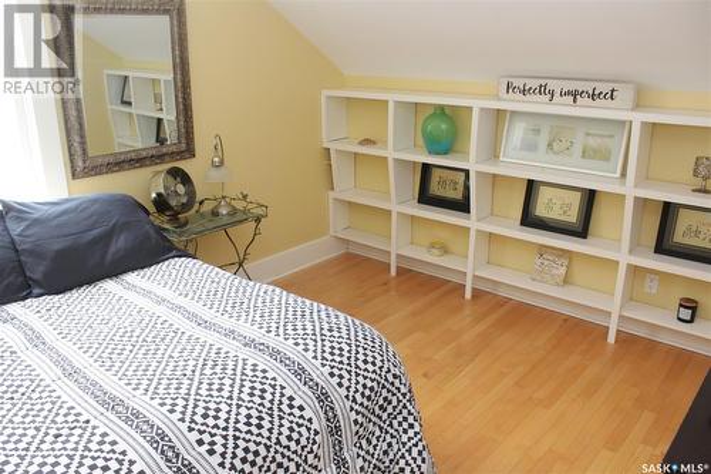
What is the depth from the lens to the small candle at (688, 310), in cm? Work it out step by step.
Edges: (689, 297), (684, 323)
Real size parallel to the image plane ≈ 12.8 cm
Size in pixels = √((689 - 684)² + (323 - 297)²) = 26 px
Focal length ≈ 590 px
Depth = focal length · real size / size in pixels = 590 · 12.8 / 26 = 290.5 cm
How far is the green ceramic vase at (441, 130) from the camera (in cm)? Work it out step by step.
Edges: (439, 106), (439, 155)
Real size parallel to the image plane ≈ 29.0 cm
Size in pixels = 155 - 106 = 49 px
Depth = focal length · real size / size in pixels = 590 · 29.0 / 49 = 349.2 cm
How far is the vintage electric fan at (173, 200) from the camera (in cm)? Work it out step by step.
Edges: (173, 166), (173, 226)
Real size parallel to the image plane ≈ 30.3 cm
Size in pixels = 226 - 166 = 60 px
Depth = focal length · real size / size in pixels = 590 · 30.3 / 60 = 297.9 cm
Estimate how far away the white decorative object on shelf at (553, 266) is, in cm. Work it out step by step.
Edges: (533, 263), (568, 269)
Real size parallel to the image plane ≈ 20.2 cm
Size in pixels = √((568 - 533)² + (269 - 263)²) = 36 px
Depth = focal length · real size / size in pixels = 590 · 20.2 / 36 = 331.1 cm
